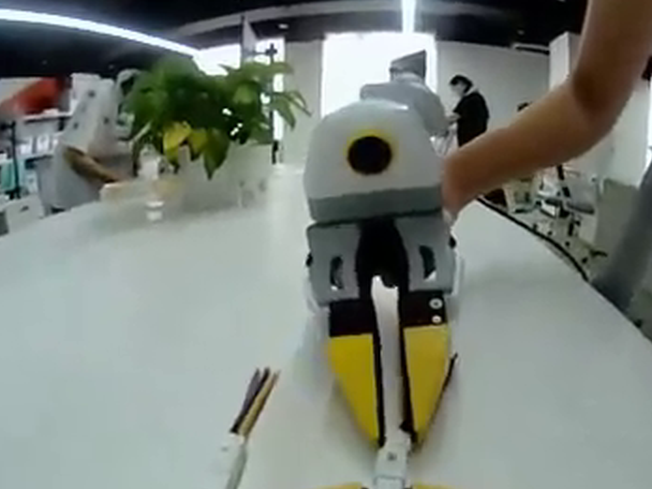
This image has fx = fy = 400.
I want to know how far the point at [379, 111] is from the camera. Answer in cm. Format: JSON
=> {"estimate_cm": 19}
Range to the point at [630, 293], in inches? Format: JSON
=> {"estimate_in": 10}
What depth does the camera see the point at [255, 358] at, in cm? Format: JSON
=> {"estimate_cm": 22}
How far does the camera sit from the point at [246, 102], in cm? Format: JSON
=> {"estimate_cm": 68}
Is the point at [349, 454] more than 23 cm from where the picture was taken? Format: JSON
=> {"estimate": false}
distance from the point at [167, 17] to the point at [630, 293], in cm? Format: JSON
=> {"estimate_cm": 607}
